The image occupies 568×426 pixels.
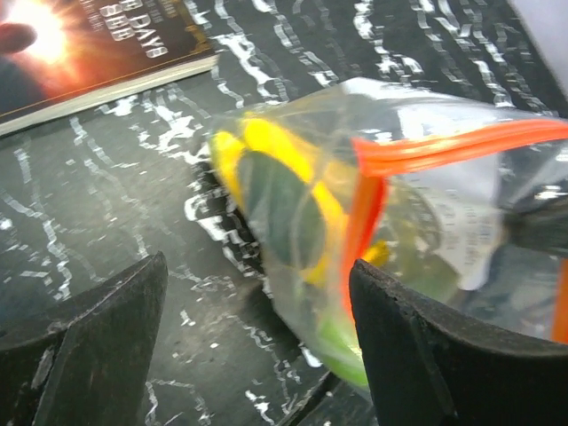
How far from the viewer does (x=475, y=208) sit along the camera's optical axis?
15.0 centimetres

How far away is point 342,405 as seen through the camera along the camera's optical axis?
378 millimetres

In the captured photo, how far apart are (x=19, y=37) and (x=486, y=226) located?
353mm

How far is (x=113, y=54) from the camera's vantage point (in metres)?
0.315

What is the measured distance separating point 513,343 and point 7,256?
332mm

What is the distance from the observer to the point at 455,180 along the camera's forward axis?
5.75 inches

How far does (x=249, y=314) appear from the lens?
352mm

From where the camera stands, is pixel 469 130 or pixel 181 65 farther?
pixel 181 65

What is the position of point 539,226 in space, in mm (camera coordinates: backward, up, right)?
(-142, -5, 91)

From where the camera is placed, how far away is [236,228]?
35.6cm

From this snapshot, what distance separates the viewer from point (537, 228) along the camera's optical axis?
0.469 feet

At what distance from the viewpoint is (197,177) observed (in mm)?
348

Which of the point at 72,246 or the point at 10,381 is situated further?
the point at 72,246

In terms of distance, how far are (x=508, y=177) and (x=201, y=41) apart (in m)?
0.292

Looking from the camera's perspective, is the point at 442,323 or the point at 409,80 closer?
the point at 442,323

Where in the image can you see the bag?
(406,223)

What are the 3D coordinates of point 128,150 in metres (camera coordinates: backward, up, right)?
(-0.326, 0.054, -0.136)

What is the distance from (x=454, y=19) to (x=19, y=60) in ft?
1.611
